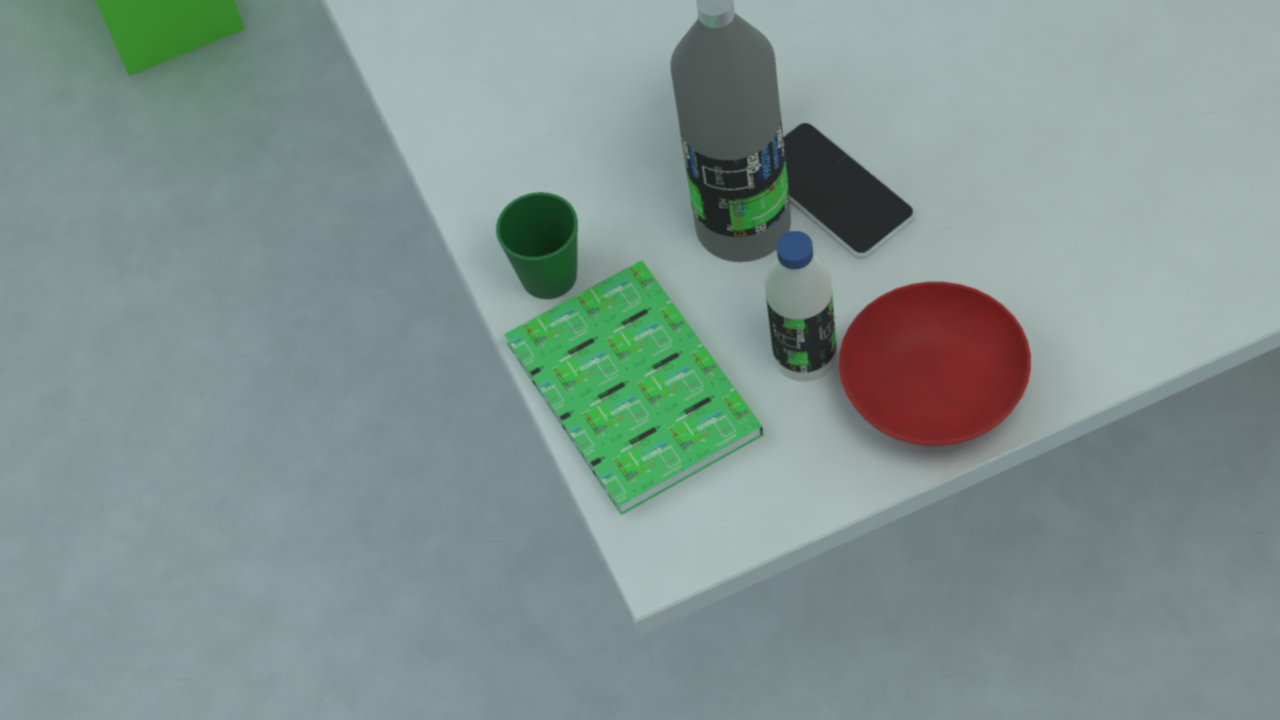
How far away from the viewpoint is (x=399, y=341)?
299.0cm

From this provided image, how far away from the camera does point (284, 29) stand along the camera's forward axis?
327.2 centimetres

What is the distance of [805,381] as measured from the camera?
85.74 inches

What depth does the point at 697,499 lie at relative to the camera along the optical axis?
2.127 metres

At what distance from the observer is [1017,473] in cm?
280.4

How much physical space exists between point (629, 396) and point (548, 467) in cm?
71.7

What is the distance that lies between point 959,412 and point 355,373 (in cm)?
103.5

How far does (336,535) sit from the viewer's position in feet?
9.373

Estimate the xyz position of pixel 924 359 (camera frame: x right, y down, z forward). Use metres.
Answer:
(0.248, 0.000, 2.172)

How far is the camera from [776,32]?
238.9cm

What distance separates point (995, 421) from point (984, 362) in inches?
3.48

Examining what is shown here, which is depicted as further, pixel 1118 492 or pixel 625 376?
pixel 1118 492

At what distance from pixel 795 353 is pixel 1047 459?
0.753 meters

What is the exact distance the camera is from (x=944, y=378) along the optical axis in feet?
7.086

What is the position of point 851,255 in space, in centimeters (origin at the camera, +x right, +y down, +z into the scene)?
(19.1, -9.4, 224.3)

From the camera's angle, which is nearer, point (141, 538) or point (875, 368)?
point (875, 368)

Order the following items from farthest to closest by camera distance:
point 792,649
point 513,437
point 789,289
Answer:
1. point 513,437
2. point 792,649
3. point 789,289
